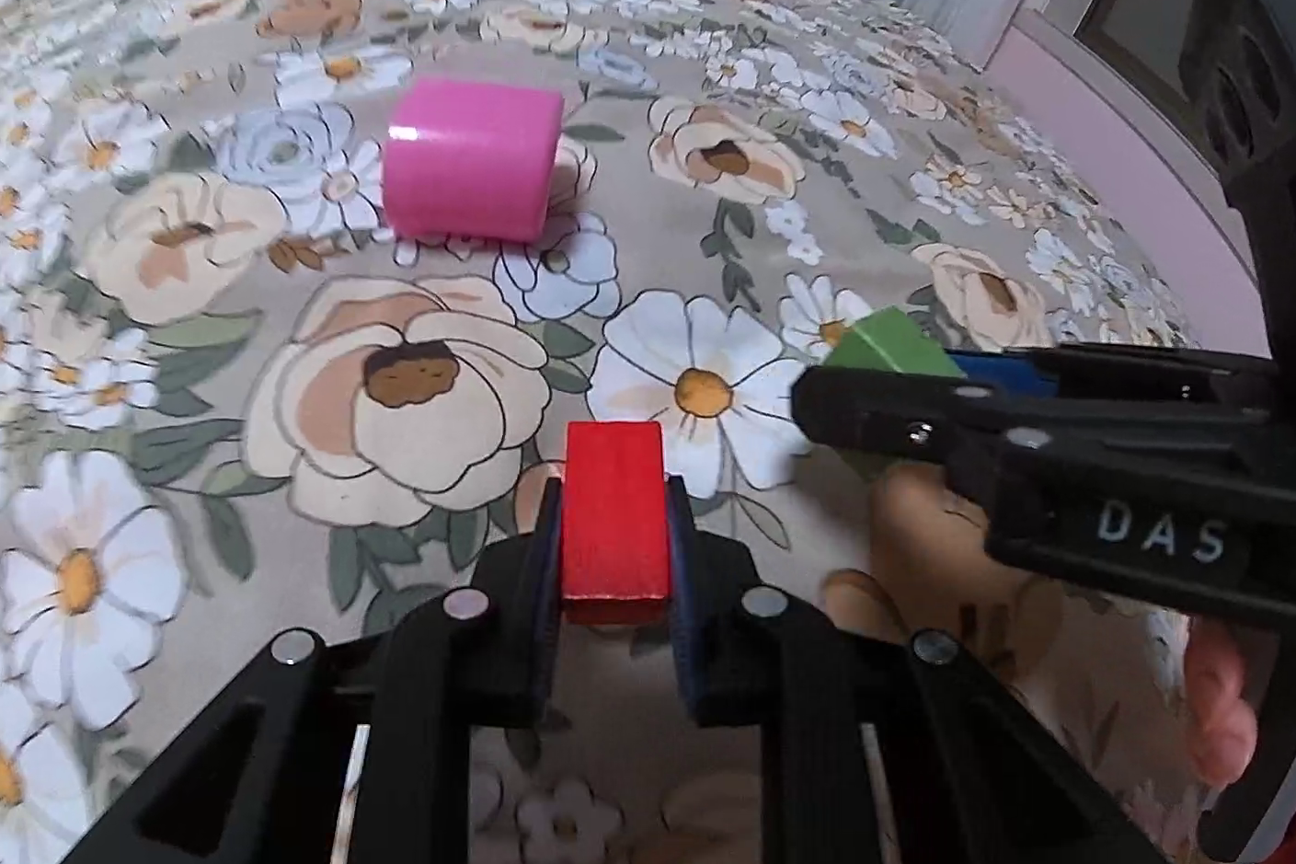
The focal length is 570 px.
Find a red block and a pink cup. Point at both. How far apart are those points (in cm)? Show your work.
Red block: pixel (614, 519), depth ≈ 10.5 cm
Pink cup: pixel (470, 172), depth ≈ 16.5 cm
Gap across the image ≈ 10.0 cm
Depth gap = 16.5 - 10.5 = 6.0 cm
Distance = sqrt(gap across the image^2 + depth gap^2) = sqrt(10.0^2 + 6.0^2) = 11.7 cm
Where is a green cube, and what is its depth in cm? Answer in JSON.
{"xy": [888, 339], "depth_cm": 12.1}
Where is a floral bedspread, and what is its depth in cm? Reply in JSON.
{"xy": [159, 357], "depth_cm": 13.5}
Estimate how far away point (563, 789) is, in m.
0.100
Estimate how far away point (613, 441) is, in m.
0.116
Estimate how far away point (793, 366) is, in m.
0.194
